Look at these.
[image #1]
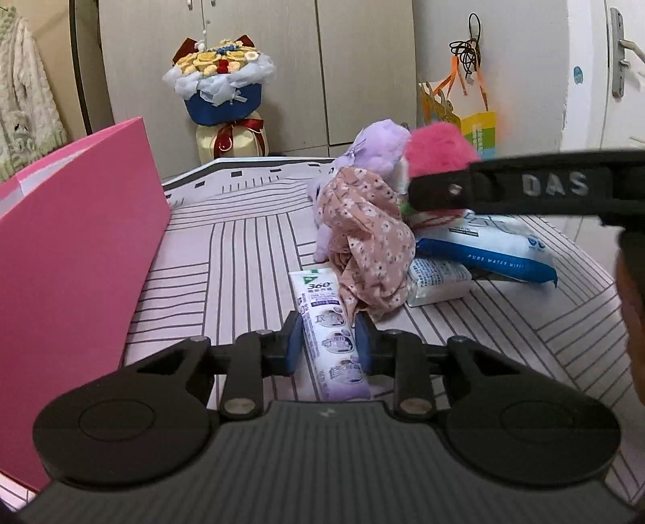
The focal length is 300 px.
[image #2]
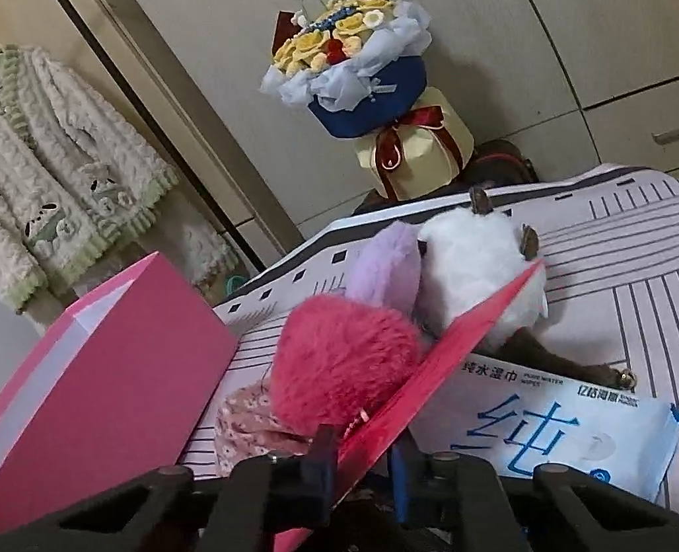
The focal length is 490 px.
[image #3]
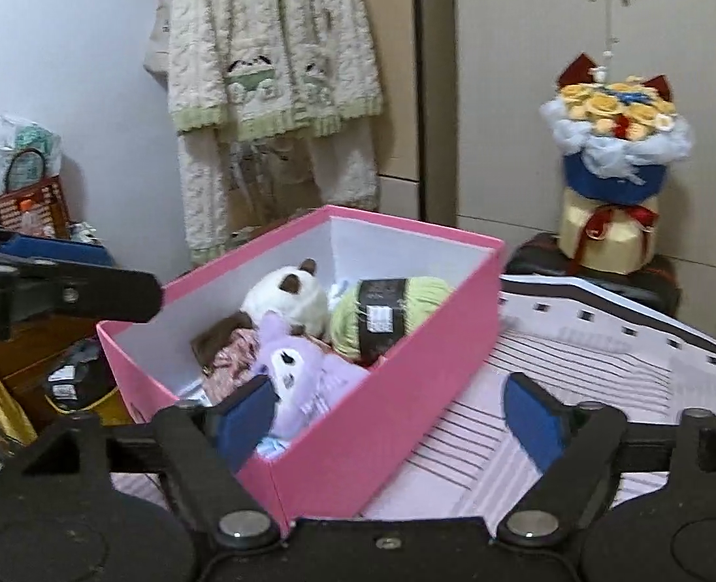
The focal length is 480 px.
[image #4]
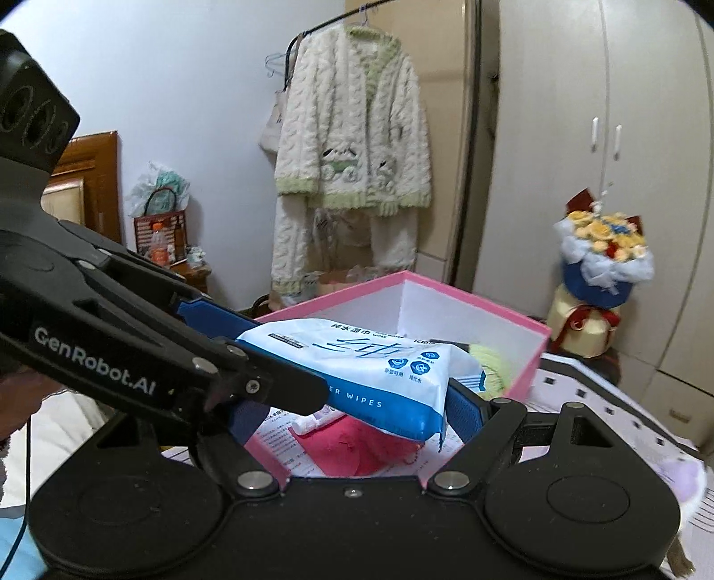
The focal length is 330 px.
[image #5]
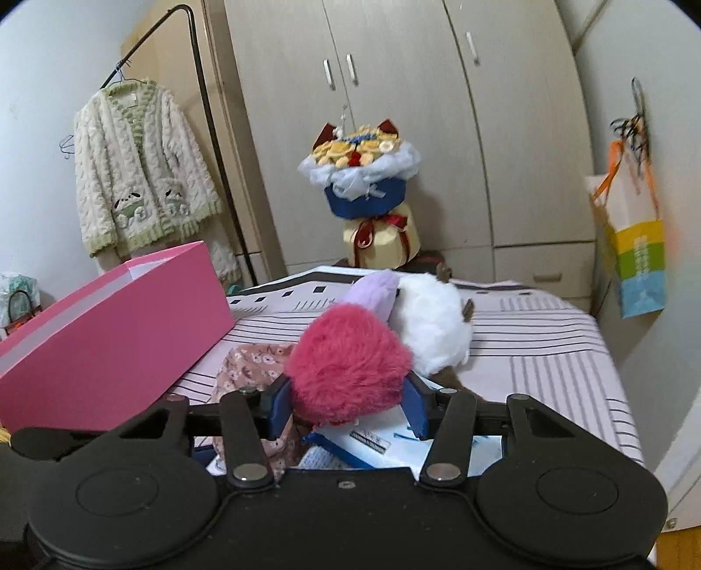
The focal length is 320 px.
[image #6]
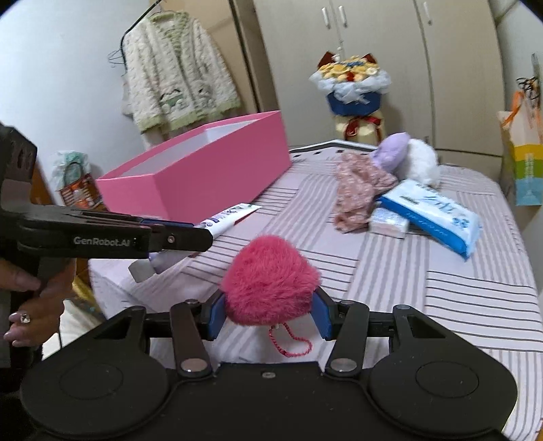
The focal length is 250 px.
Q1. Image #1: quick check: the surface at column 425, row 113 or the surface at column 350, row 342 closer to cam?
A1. surface at column 350, row 342

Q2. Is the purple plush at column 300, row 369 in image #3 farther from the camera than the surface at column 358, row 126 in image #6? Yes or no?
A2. No.

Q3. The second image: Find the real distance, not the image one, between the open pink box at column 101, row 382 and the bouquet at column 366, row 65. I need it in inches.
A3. 21.7

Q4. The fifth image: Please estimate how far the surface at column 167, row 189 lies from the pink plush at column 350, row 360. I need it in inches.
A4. 46.5

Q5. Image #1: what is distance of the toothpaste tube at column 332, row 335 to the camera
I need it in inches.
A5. 5.7

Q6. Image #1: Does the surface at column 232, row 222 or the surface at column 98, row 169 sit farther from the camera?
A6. surface at column 232, row 222

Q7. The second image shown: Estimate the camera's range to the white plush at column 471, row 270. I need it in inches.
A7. 9.2

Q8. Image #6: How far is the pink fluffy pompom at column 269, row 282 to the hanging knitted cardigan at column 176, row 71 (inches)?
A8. 47.8

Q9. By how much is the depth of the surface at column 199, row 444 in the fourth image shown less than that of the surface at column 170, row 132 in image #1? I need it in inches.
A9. 29.2

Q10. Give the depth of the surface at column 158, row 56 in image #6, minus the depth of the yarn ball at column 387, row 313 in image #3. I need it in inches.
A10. 18.0

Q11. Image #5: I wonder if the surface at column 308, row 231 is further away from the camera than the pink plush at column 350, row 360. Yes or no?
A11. Yes.

